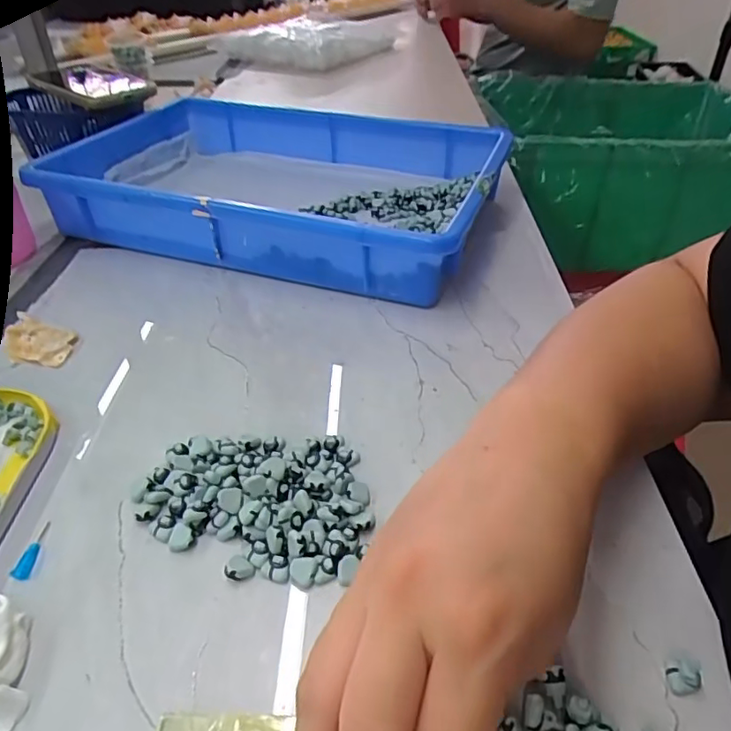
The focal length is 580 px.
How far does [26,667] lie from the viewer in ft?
0.741

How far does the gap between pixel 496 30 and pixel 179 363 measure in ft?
4.269

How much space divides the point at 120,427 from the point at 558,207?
0.788m

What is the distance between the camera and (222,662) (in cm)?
22.8

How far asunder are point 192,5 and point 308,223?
1.151 meters

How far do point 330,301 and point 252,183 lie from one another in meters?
0.272

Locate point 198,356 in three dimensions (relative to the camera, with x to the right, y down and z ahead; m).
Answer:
(-0.110, -0.006, 0.380)

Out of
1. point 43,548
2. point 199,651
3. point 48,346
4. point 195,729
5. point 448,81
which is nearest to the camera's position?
point 195,729

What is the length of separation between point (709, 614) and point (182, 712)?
214 mm

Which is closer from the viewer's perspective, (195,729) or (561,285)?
(195,729)

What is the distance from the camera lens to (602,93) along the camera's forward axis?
1.212 meters

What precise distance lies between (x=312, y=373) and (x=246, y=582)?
0.144 metres

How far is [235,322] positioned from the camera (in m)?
0.406

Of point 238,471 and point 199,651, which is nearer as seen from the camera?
point 199,651

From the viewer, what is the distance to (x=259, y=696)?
22.0 cm

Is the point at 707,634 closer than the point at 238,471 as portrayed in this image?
Yes

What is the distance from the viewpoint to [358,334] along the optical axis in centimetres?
40.0

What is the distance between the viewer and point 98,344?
38.9 centimetres

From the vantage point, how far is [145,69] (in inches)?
33.54

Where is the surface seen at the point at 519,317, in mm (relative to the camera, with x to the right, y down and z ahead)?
(109, -34, 411)

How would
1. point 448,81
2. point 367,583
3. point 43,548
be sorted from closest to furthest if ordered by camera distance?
point 367,583, point 43,548, point 448,81

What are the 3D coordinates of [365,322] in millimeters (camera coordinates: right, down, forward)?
(0, -30, 412)

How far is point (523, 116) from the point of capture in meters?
1.236
